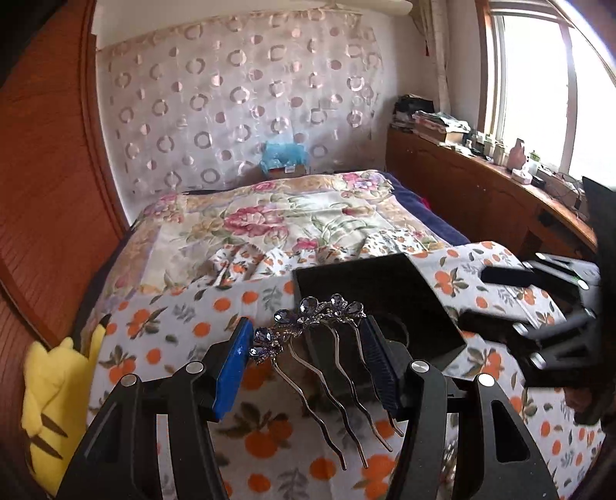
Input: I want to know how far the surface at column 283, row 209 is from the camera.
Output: ~107.6 centimetres.
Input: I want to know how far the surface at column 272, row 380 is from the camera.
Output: ~20.0 centimetres.
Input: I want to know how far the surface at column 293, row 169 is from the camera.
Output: ~173.2 centimetres.
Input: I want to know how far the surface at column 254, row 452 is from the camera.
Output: ~14.6 centimetres.
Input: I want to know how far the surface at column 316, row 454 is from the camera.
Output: ~14.6 centimetres.
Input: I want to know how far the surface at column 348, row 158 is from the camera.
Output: ~195.5 centimetres.
